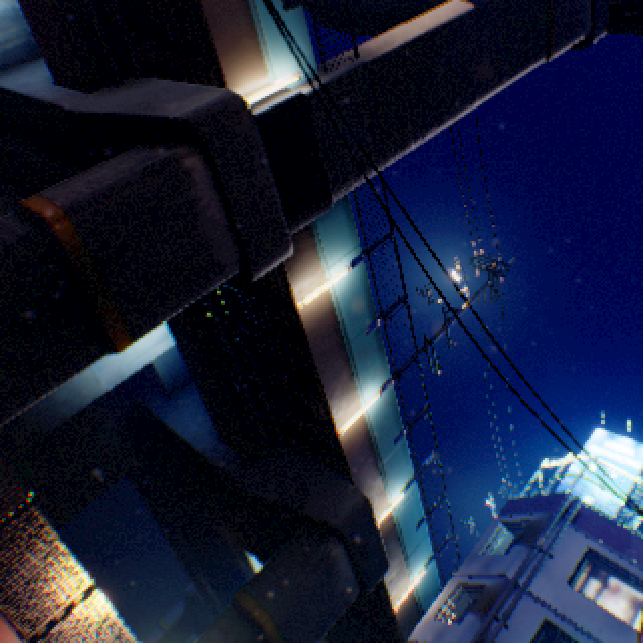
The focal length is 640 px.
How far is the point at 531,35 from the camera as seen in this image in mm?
19436

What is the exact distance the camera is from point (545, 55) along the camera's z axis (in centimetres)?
2042

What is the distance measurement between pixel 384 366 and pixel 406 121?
322 inches

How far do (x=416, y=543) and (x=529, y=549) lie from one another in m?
4.52

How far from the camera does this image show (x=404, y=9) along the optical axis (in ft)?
85.2

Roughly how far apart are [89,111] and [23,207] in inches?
124

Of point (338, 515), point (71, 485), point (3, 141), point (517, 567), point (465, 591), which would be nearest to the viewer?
point (3, 141)

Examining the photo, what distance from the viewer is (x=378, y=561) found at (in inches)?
930

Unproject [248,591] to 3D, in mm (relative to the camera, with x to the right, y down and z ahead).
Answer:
(-1933, 7688, 21305)

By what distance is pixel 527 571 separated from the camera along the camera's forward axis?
2396 centimetres

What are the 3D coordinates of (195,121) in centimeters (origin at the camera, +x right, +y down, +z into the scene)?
(-249, -410, 1293)

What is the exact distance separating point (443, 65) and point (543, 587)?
18.0 m

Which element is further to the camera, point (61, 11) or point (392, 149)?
point (392, 149)

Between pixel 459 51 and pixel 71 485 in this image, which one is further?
pixel 71 485

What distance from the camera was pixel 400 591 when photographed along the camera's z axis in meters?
27.4

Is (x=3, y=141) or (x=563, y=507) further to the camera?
(x=563, y=507)

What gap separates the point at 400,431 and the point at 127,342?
12090 millimetres

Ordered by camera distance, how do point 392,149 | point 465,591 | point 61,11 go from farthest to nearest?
point 465,591 → point 392,149 → point 61,11

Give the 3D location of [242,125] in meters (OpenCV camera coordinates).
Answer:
(-1.64, -4.20, 13.42)

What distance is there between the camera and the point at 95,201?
40.3ft

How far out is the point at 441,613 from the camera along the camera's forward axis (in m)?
26.1

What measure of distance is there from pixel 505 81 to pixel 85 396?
1828 centimetres

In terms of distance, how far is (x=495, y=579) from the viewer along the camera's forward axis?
24392 millimetres
